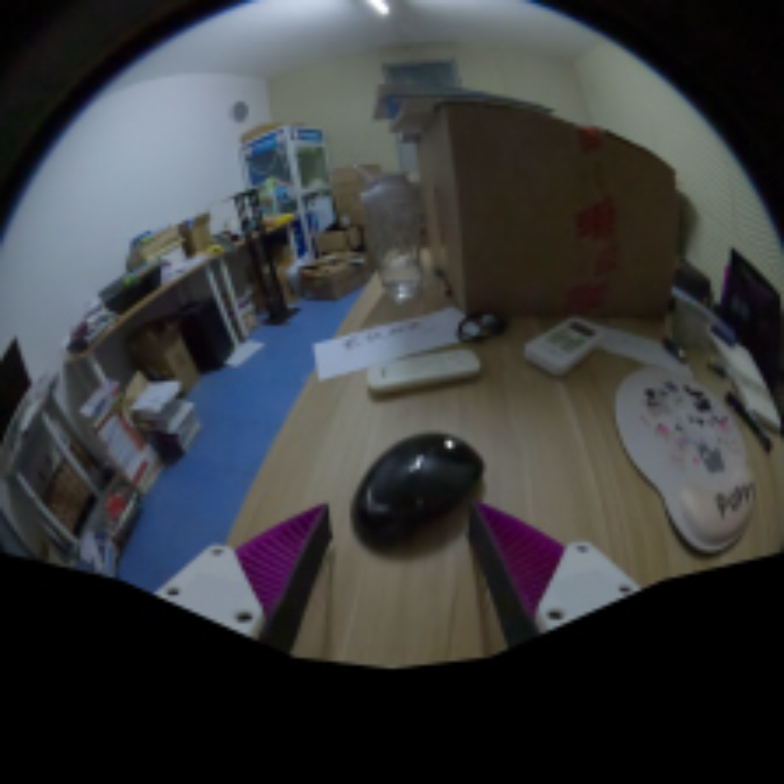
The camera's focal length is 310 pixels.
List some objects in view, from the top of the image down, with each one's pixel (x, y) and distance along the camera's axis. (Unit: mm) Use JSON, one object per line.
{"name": "cardboard box", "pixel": [341, 176], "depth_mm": 2640}
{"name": "clear plastic bottle", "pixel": [390, 201], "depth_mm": 401}
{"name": "cardboard box", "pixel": [530, 211], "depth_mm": 312}
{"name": "cardboard box", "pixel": [197, 236], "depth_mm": 1760}
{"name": "cardboard box", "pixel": [166, 239], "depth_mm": 1532}
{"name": "cardboard box", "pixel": [330, 243], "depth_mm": 2811}
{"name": "cardboard box", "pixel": [323, 281], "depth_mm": 2455}
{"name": "white calculator", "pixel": [572, 341], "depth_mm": 323}
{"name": "white paper strip", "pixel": [617, 341], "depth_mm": 342}
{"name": "white paper strip", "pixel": [379, 344], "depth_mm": 401}
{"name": "cardboard box", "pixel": [159, 351], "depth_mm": 1509}
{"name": "white remote control", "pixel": [428, 369], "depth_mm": 325}
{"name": "black computer mouse", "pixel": [418, 477], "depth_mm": 198}

